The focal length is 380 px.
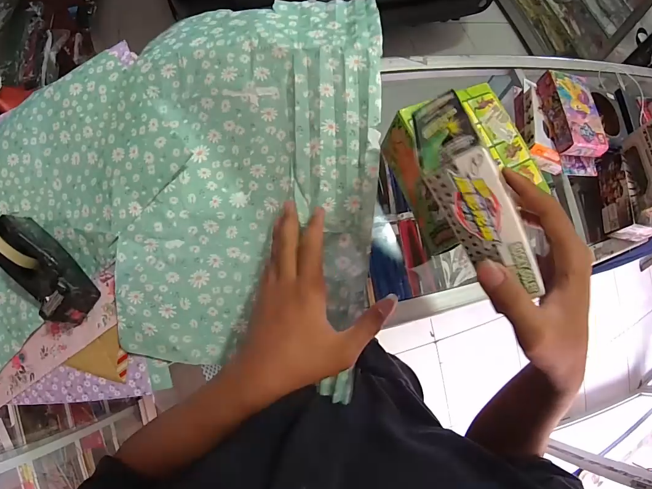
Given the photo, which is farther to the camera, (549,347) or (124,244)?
(124,244)

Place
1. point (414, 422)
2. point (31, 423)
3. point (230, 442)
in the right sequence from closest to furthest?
point (230, 442) → point (414, 422) → point (31, 423)

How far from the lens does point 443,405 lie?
144.7 centimetres

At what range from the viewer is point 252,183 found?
0.409 metres

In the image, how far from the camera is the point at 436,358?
1.479 meters

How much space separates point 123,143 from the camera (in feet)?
1.303

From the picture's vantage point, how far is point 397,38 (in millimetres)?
1516

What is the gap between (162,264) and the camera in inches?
15.46

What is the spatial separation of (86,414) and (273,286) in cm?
105.2

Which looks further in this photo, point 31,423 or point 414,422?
point 31,423

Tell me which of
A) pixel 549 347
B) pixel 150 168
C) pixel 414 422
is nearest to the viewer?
pixel 549 347

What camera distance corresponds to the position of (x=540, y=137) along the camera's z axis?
444 mm

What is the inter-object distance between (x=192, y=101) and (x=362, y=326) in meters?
0.311

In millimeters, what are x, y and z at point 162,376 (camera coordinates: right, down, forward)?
(-191, 163, 406)

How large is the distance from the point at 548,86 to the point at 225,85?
43.6 centimetres

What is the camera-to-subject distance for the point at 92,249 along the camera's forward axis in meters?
0.403

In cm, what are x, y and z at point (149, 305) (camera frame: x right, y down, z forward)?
(-19.6, 7.2, 39.0)

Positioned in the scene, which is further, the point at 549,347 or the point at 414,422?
the point at 414,422

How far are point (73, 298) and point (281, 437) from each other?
278mm

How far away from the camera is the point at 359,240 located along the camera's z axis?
1.186ft

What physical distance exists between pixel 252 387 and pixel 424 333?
130.7 cm

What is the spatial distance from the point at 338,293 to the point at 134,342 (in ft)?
0.800

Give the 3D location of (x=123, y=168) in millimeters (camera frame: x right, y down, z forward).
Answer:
(-234, -86, 387)
